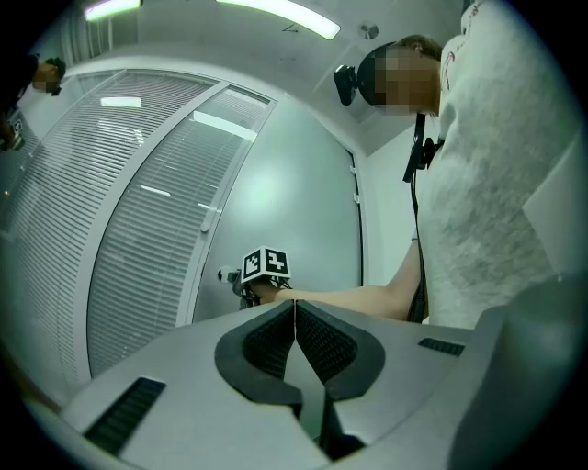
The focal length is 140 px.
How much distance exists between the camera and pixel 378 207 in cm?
110.8

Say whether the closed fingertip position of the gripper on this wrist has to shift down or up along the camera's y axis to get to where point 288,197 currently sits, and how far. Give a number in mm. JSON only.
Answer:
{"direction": "up", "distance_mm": 239}

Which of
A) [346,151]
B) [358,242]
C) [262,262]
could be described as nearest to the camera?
[262,262]

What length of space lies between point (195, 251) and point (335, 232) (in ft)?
2.337

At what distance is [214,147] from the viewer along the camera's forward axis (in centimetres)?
56.7

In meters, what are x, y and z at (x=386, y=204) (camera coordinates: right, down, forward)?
(0.788, -0.255, 1.051)

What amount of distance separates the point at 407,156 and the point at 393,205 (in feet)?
1.647

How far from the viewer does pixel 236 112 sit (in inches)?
26.90

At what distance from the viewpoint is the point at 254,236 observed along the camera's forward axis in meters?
0.568

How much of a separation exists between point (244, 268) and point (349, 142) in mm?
1578

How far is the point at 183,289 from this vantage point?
0.395 meters

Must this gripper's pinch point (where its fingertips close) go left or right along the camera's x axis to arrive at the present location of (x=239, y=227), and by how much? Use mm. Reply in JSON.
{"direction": "left", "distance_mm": 234}

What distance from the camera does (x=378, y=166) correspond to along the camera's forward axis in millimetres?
1223

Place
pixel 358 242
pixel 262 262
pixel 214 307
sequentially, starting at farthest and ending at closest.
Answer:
pixel 358 242 > pixel 214 307 > pixel 262 262

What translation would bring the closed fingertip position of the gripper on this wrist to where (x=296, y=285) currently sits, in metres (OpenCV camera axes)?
(0.000, 0.177, 0.491)

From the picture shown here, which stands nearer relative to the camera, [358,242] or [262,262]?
[262,262]

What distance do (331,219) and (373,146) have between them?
5.083 ft

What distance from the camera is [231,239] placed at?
1.708 feet

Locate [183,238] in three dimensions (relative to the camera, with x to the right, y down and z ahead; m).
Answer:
(-0.413, 0.016, 0.436)

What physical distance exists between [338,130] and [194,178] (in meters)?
1.427

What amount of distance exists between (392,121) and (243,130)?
6.653 feet

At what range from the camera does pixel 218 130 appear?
1.953 feet

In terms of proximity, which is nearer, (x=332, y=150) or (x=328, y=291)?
(x=328, y=291)

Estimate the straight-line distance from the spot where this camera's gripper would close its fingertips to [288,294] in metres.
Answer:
0.163

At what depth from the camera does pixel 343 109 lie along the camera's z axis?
162.9 cm

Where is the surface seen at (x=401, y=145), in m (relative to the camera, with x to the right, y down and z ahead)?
(1.041, -0.859, 1.007)

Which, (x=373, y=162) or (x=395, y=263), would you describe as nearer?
(x=395, y=263)
